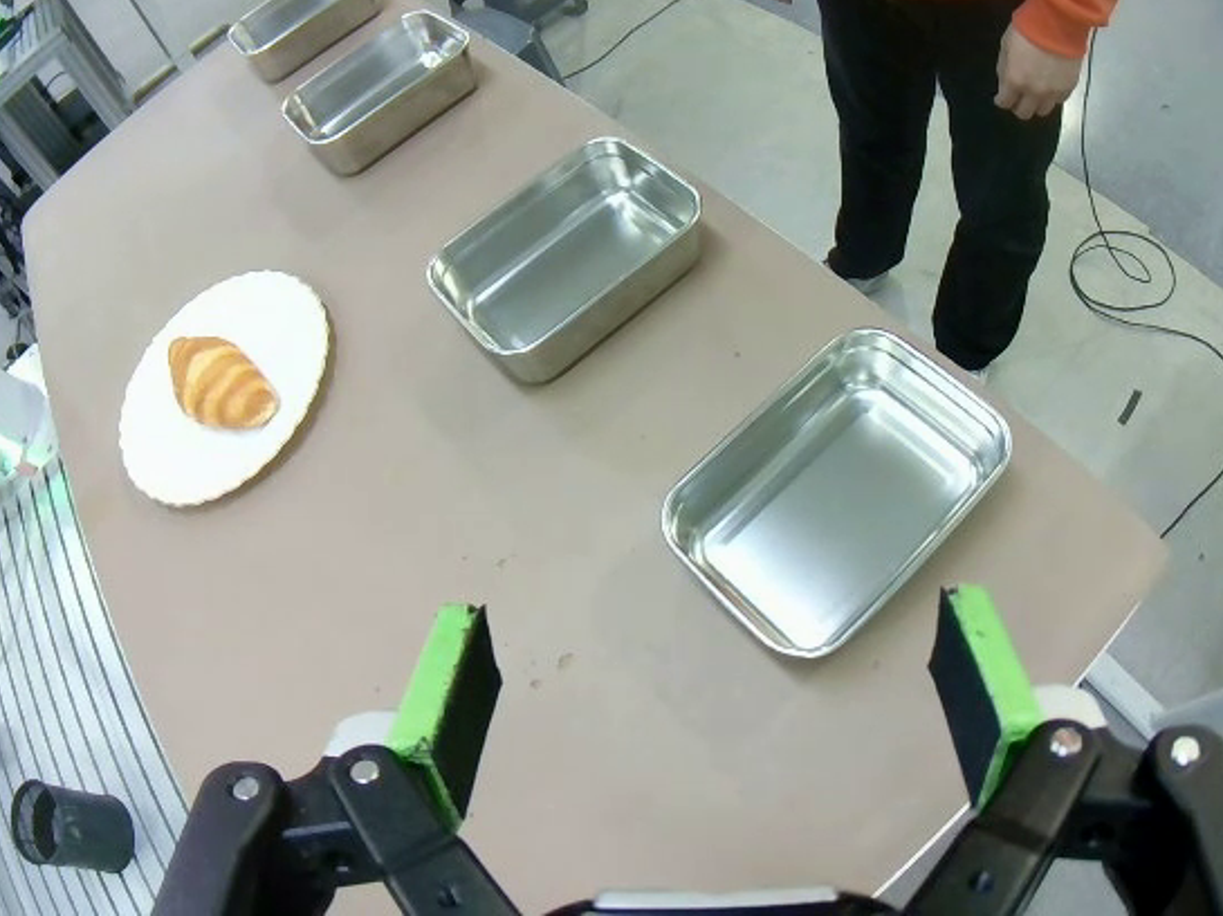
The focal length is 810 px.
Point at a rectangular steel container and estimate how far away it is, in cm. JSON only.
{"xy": [838, 488], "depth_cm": 48.3}
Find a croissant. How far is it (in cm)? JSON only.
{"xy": [225, 394], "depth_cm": 56.2}
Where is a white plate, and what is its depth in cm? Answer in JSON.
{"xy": [185, 461], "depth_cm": 57.2}
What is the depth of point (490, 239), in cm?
58.7
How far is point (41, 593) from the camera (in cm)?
71.5
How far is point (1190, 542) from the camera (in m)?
1.190
